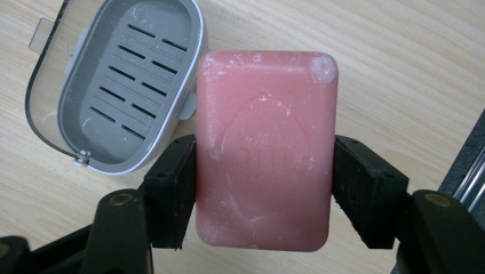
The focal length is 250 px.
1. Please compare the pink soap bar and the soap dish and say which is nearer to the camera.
the pink soap bar
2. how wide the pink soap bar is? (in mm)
46 millimeters
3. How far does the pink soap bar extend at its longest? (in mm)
67 millimeters
